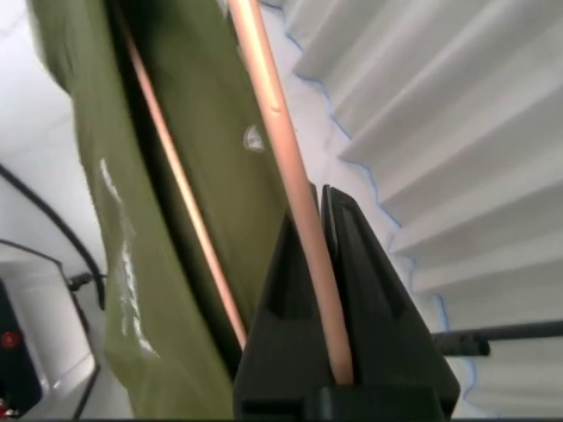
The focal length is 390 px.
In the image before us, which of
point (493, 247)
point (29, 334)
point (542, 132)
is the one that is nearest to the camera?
point (29, 334)

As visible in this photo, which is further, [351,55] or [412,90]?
[351,55]

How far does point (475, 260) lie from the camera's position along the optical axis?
3.935 feet

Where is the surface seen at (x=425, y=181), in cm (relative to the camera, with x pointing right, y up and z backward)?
(48.6, 10.0, -129.9)

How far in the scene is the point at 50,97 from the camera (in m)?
1.171

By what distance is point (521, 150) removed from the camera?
1012mm

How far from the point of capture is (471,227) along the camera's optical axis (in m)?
1.145

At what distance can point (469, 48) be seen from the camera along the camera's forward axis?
3.353 feet

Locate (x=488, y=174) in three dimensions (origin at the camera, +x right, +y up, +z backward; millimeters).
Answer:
(605, 107, -1116)

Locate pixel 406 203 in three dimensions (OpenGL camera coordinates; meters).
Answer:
(0.458, 0.029, -1.415)

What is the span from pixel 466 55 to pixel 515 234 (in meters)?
0.514

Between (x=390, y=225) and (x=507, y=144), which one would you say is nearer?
(x=507, y=144)

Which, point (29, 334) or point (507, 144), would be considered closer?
point (29, 334)

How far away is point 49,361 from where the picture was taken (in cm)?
76.3

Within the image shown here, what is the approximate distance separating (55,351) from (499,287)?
122.6cm

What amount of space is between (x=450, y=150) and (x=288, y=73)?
28.77 inches

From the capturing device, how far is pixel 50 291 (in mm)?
811

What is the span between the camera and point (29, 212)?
1.046 m

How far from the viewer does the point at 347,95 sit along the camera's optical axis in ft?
4.874

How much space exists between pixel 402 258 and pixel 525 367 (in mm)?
518

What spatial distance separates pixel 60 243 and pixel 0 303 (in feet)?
0.980

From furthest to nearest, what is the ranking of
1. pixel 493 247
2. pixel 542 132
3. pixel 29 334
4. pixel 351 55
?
pixel 351 55 → pixel 493 247 → pixel 542 132 → pixel 29 334

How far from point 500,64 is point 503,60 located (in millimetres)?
16
